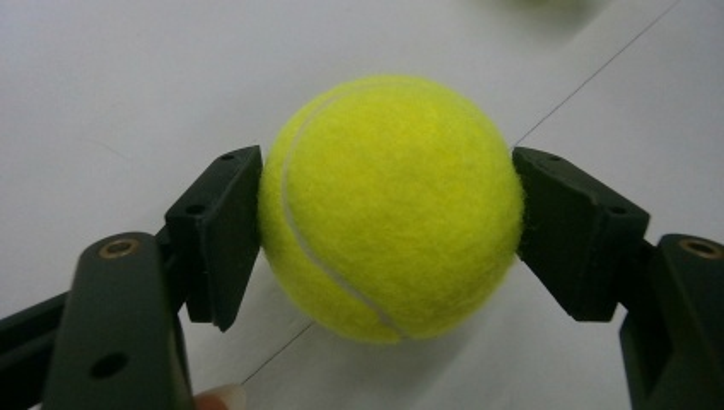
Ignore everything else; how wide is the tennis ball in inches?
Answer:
2.6 inches
